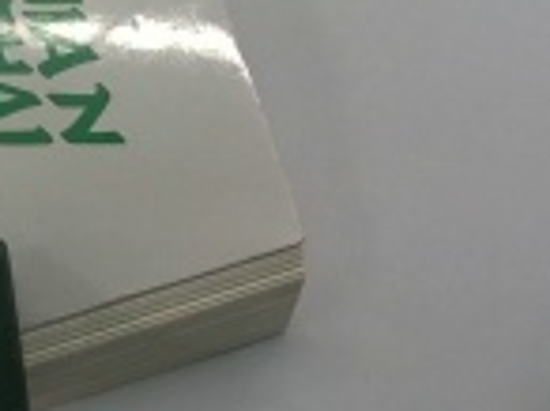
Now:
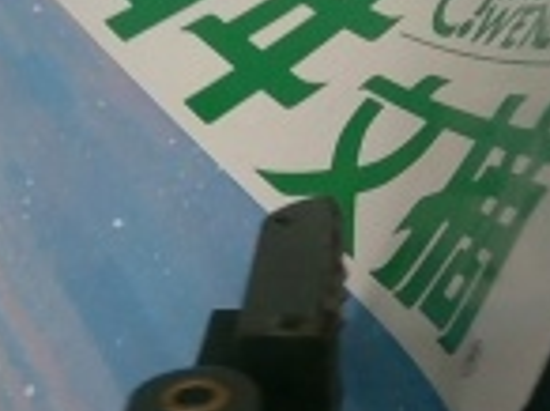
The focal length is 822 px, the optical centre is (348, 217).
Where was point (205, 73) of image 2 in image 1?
out of view
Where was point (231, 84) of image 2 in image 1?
out of view
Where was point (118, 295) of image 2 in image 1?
out of view
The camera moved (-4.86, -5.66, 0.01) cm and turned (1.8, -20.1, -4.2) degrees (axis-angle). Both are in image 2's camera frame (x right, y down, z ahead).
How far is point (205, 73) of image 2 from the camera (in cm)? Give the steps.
Same point in image 1: out of view, so can't triangulate
Depth by eye ≈ 19.1 cm
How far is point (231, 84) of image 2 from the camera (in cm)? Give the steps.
Same point in image 1: out of view, so can't triangulate
Depth by eye ≈ 18.9 cm
